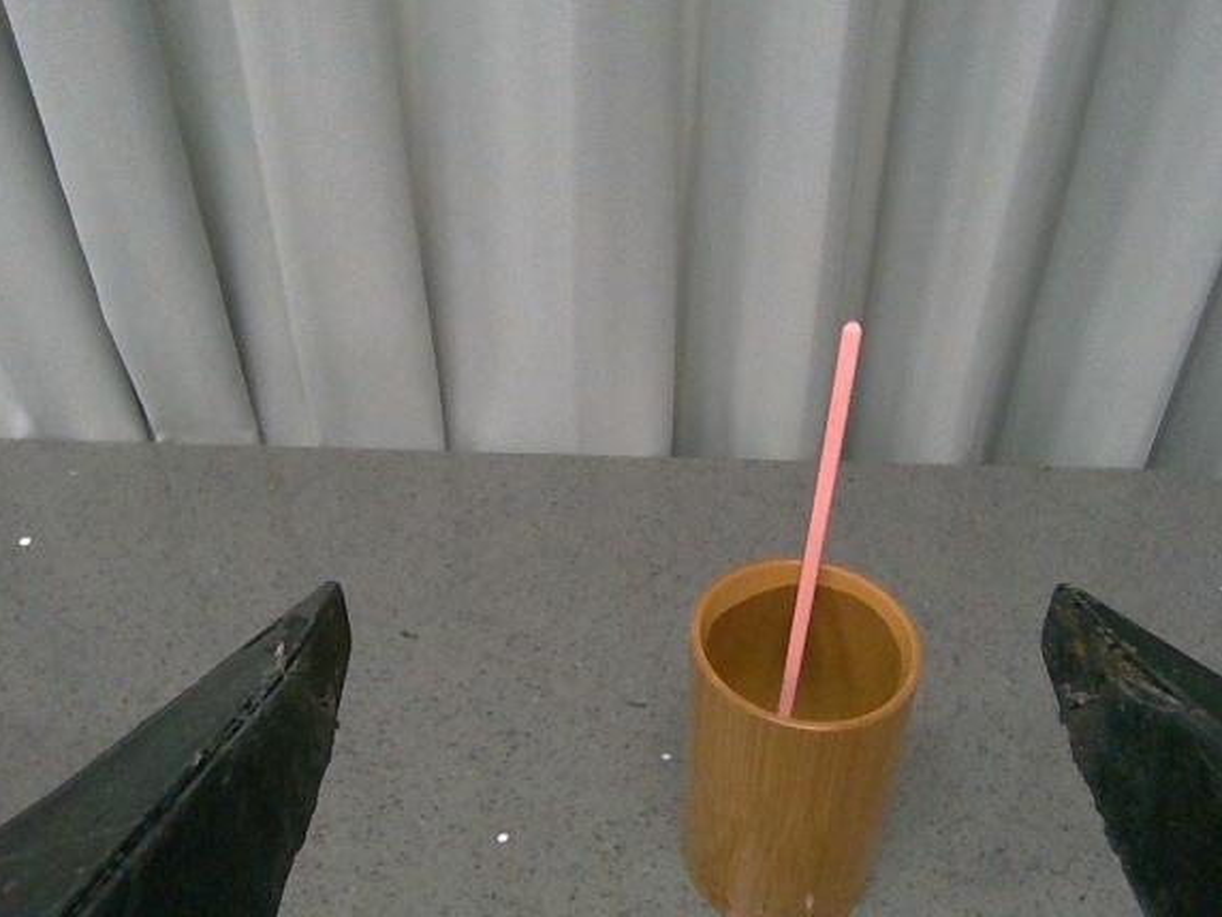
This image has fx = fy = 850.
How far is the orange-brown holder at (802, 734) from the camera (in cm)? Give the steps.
Actual span ≈ 7.3 cm
Opposite edges: (691, 735), (902, 743)
Span in pixels = √((902 − 691)² + (743 − 735)²) = 211 px
Depth = focal length × actual span / span in pixels = 850 × 7.3 / 211 = 29.4 cm
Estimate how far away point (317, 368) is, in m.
0.600
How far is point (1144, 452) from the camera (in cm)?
61.8
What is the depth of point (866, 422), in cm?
66.4
